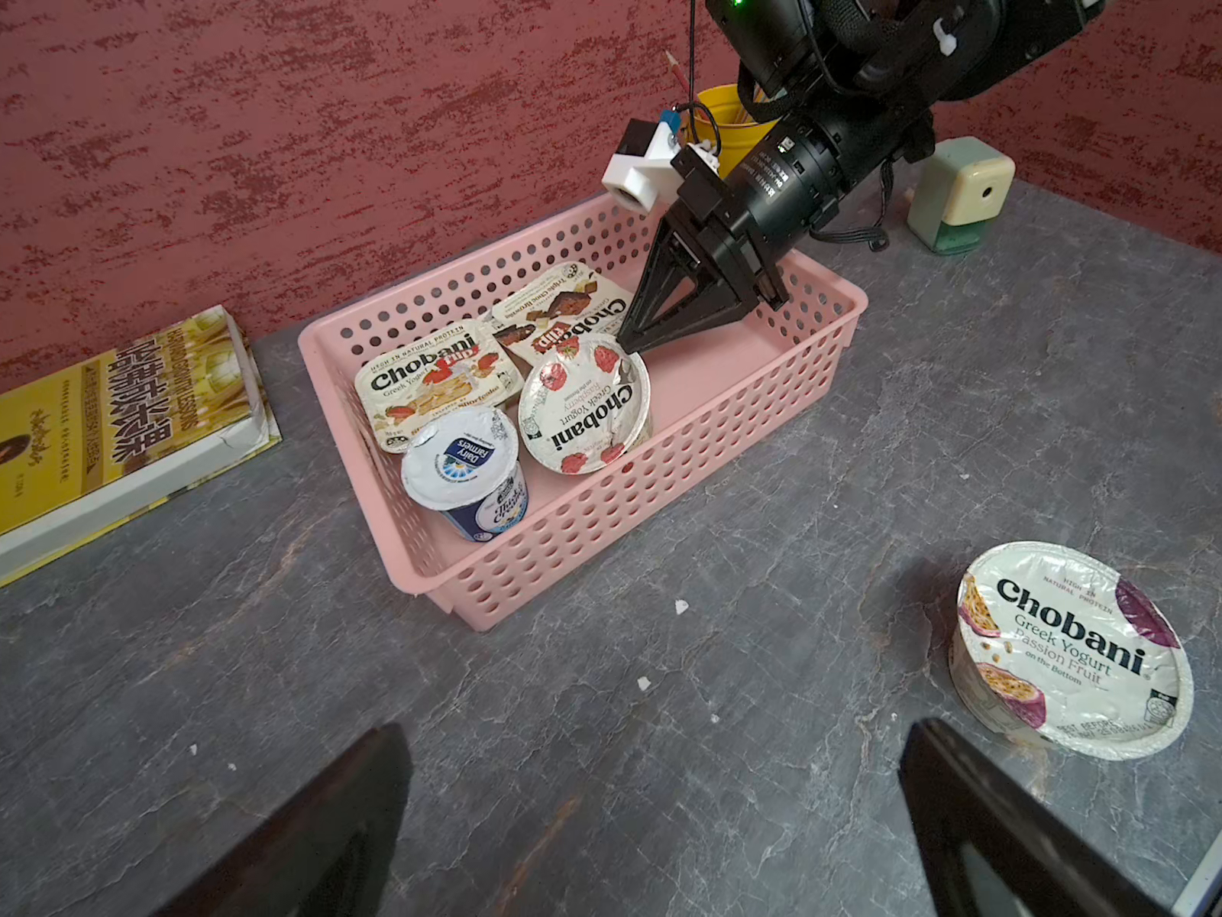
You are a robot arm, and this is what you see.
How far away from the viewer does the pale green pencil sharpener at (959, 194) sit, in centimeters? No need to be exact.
Around 47 centimeters.
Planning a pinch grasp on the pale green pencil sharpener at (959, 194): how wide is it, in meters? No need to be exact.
Approximately 0.08 meters.
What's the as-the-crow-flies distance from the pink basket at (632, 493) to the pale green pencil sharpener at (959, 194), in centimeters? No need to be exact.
41 centimeters
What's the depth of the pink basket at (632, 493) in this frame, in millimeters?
Close to 323 millimeters.
